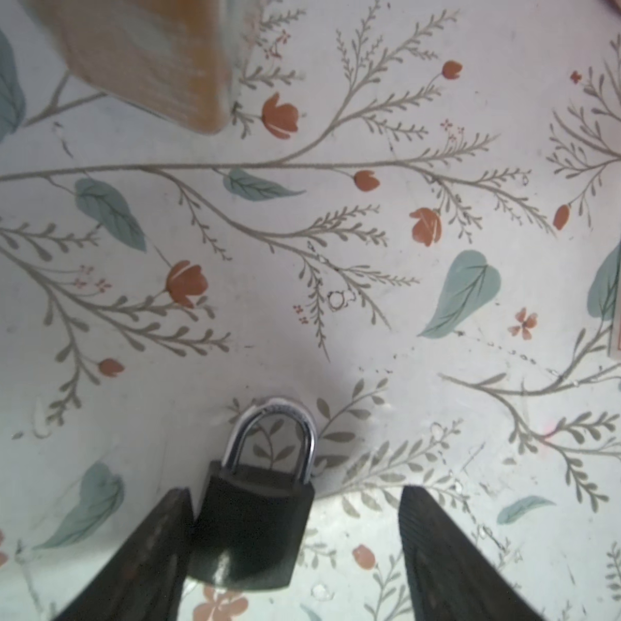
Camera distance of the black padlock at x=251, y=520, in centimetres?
From where the picture was taken, the black padlock at x=251, y=520 is about 9.4 cm away.
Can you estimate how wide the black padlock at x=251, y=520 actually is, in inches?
The width across the black padlock at x=251, y=520 works out to 1.2 in.
